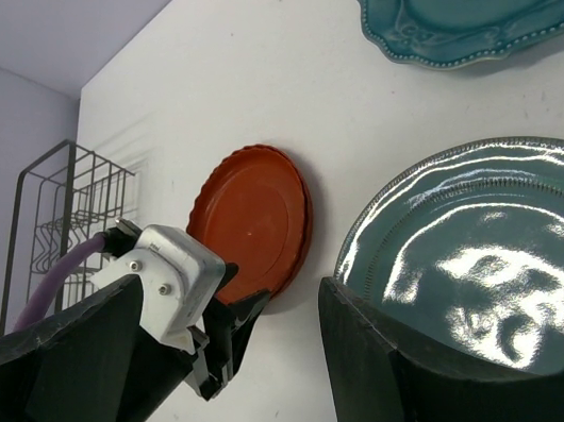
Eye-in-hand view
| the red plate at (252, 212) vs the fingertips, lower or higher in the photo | higher |
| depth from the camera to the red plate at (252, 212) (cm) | 44.7 |
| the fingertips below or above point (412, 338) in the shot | above |
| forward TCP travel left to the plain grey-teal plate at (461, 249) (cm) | 9.6 |
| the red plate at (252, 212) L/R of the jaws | right |
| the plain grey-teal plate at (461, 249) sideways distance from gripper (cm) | right: 15.5 |
